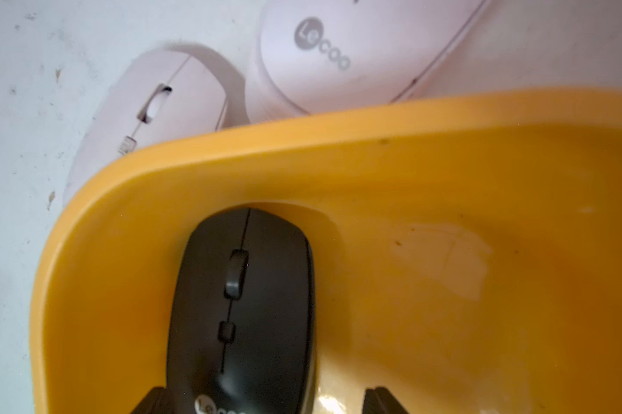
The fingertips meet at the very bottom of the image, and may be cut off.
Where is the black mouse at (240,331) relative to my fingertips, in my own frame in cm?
left by 1.3 cm, then up by 1.1 cm, then forward by 1.9 cm
